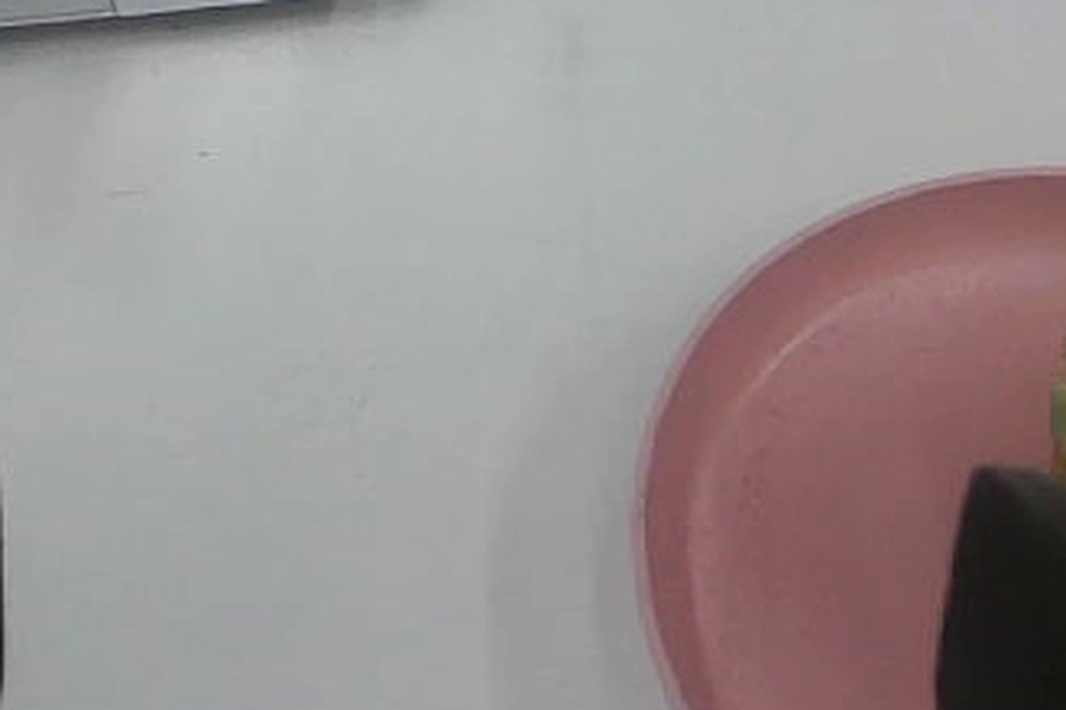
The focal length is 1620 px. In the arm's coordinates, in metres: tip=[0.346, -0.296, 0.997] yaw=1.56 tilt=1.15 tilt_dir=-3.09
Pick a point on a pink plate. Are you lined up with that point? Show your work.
Pink plate: at (866, 474)
Going straight down, the gripper lands: below the image
Error right in the image ≈ 0.064 m
Error up in the image ≈ 0.154 m
Image right, in the arm's axes = (cos(yaw), sin(yaw)) = (cos(1.56), sin(1.56)) = (0.011, 1.000)
Image up, in the arm's axes = (-sin(yaw), cos(yaw)) = (-1.000, 0.011)
Move = error right × image right + error up × image up = 0.064 × (0.011, 1.000) + 0.154 × (-1.000, 0.011) = (-0.153, 0.066) m
Target = tip + move = (0.346, -0.296) + (-0.153, 0.066) = (0.193, -0.230) m
Distance to move = √((-0.153)² + 0.066²) = 0.167 m
Lined up (within 0.02 m)? 0.167 ≥ 0.02, so no
